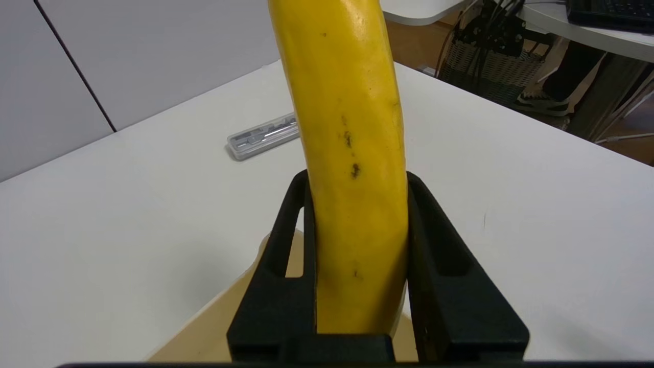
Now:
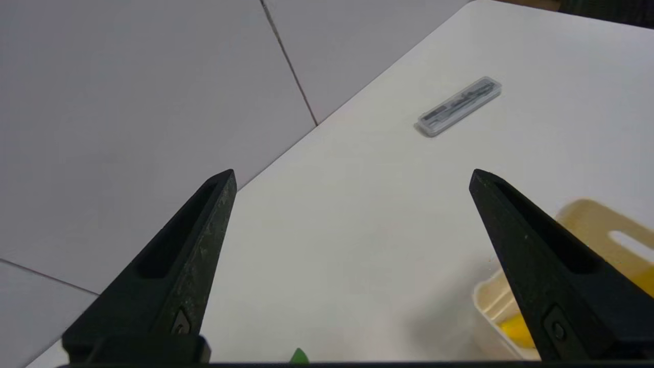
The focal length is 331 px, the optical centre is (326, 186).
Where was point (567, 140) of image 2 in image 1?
hidden
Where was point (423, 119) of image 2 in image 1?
[233, 140]
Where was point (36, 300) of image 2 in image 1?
out of view
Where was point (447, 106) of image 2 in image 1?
[264, 129]
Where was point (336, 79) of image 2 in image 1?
[146, 81]
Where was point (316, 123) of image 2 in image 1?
[113, 130]
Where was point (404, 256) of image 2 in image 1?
[147, 306]
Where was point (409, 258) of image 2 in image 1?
[152, 309]
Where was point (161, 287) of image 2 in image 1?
on the gripper
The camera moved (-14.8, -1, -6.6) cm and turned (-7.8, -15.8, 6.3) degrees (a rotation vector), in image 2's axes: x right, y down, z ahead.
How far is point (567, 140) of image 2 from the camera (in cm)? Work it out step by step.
In image 1: hidden, so can't triangulate
Depth: about 39.8 cm
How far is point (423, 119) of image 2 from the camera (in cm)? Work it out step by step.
In image 1: (233, 140)
Lens distortion: small
With the camera's turn undone = (233, 140) rotated by (7.8, 15.8, -6.3) degrees = (319, 101)
Shift in x = 319 - 423 = -104 px
Pixels from centre = 319 - 326 = -7 px
Depth = (focal length * move right - pixels from centre * move ahead) / shift = (331 * (-14.8) - (-7) * (-6.6)) / (-104) = (-4898.8 - 46.2) / (-104) = -4945 / (-104) = 47.5 cm
